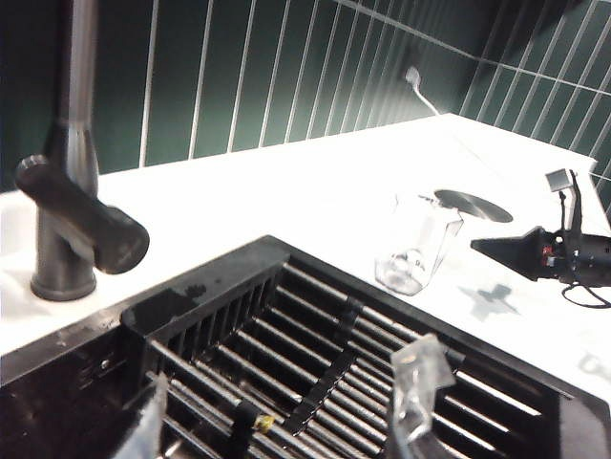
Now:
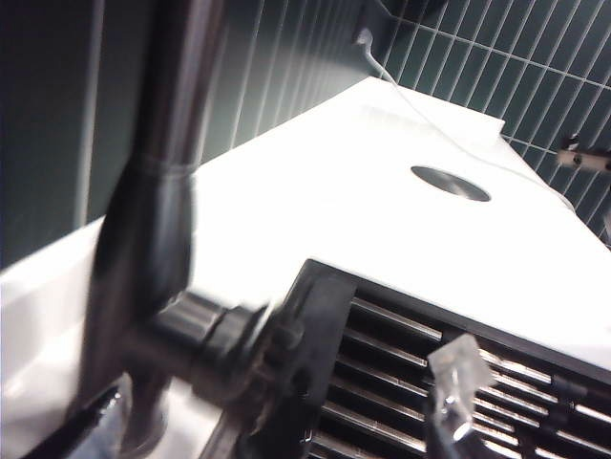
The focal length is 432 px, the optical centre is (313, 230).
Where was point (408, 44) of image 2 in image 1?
[490, 82]
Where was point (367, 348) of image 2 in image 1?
[293, 304]
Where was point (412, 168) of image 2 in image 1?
[437, 191]
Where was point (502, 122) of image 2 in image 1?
[594, 162]
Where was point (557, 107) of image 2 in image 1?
out of view
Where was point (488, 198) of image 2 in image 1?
[506, 221]
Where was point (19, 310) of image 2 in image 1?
[28, 213]
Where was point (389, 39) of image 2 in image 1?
[472, 77]
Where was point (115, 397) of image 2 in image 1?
on the gripper
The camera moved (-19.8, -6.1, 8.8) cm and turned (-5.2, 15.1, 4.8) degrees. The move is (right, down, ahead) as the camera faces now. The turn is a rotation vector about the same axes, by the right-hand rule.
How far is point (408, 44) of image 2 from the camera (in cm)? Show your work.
Match in image 1: (490, 82)
Lens distortion: small
Without the rotation = (490, 82) rotated by (5.2, -15.1, -4.8) degrees = (358, 39)
Disparity in x = 358 - 408 = -50 px
Pixels from centre = 358 - 313 = 45 px
Depth = (focal length × move right - pixels from centre × move ahead) / disparity = (432 × (-19.8) - 45 × 8.8) / (-50) = (-8553.6 - 396) / (-50) = -8949.6 / (-50) = 179.0 cm
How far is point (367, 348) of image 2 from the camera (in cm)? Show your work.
Match in image 1: (293, 304)
Lens distortion: small
Without the rotation = (293, 304) rotated by (5.2, -15.1, -4.8) degrees = (181, 273)
Disparity in x = 181 - 367 = -186 px
Pixels from centre = 181 - 313 = -132 px
Depth = (focal length × move right - pixels from centre × move ahead) / disparity = (432 × (-19.8) - (-132) × 8.8) / (-186) = (-8553.6 - (-1161.6)) / (-186) = -7392 / (-186) = 39.7 cm
